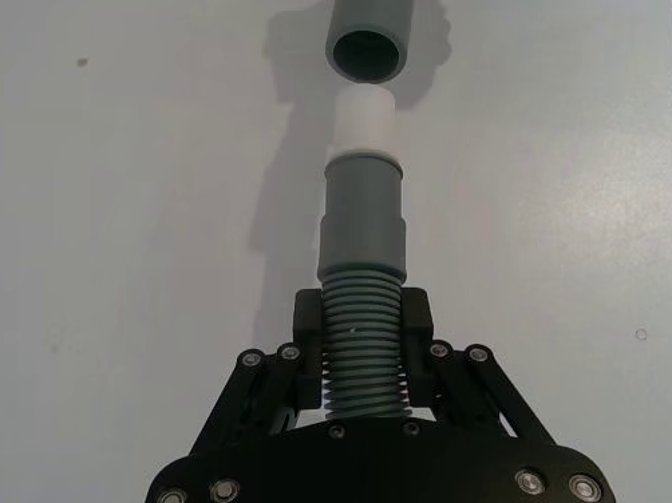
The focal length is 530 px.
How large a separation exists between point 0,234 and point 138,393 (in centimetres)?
12.4

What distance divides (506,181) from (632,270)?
6.9 cm

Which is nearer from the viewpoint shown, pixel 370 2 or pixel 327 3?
pixel 370 2

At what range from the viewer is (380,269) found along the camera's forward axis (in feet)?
0.52

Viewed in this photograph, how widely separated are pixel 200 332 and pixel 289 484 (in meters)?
0.17

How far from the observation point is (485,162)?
256mm

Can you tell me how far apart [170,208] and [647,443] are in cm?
24.7

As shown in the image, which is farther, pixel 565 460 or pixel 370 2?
pixel 370 2

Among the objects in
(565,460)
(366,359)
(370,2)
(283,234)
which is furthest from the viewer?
(283,234)

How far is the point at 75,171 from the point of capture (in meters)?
0.30

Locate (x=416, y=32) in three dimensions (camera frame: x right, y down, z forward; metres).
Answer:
(0.044, -0.119, 0.283)

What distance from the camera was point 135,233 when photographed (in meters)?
0.28

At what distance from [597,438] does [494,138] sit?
0.470 feet

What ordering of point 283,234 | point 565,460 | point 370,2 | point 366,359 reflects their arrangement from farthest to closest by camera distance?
point 283,234, point 370,2, point 366,359, point 565,460

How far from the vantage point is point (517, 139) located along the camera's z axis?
25.7 centimetres

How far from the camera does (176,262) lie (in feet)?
0.89

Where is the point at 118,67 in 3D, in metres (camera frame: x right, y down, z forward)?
(-0.130, -0.110, 0.315)

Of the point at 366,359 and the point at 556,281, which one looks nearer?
the point at 366,359

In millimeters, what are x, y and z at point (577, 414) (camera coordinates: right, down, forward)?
(101, 68, 217)

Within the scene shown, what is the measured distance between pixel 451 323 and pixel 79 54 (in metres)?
0.27

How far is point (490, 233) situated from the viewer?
245mm

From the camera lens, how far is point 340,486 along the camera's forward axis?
98 mm

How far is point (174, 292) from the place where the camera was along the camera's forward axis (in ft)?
0.87
